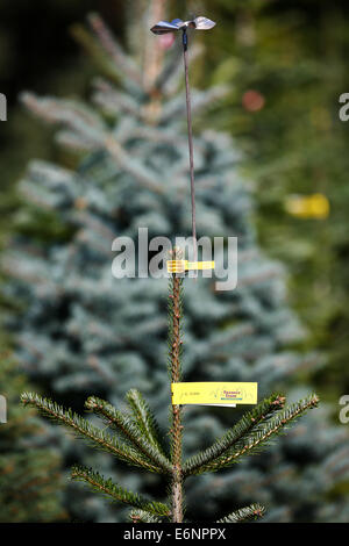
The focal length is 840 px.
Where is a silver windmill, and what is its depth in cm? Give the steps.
Location: (171, 29)
Edge pixels: (180, 20), (197, 259)
Apparent size = sqrt((197 - 180)^2 + (259 - 20)^2) = 240 px
True size ≈ 36.1 cm
Distance from the camera = focal length * true size / apparent size = 840 * 36.1 / 240 = 126.3 cm
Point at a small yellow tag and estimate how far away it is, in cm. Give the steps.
Location: (214, 393)
Edge pixels: (172, 394), (256, 393)
Apparent size = sqrt((256 - 172)^2 + (394 - 393)^2) = 84 px
True size ≈ 12.4 cm
Distance from the camera = focal length * true size / apparent size = 840 * 12.4 / 84 = 124.0 cm
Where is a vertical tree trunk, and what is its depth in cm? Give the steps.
Location: (176, 379)
Edge pixels: (176, 251), (176, 521)
Apparent size = 521 - 251 = 270 px
True size ≈ 40.6 cm
Distance from the camera = focal length * true size / apparent size = 840 * 40.6 / 270 = 126.3 cm
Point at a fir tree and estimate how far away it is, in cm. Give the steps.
Location: (149, 437)
Edge pixels: (26, 404), (317, 404)
Apparent size = 317 - 26 = 291 px
True size ≈ 42.9 cm
Distance from the camera = focal length * true size / apparent size = 840 * 42.9 / 291 = 123.8 cm
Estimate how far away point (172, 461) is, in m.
1.254
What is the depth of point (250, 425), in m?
1.200
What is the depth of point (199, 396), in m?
1.243
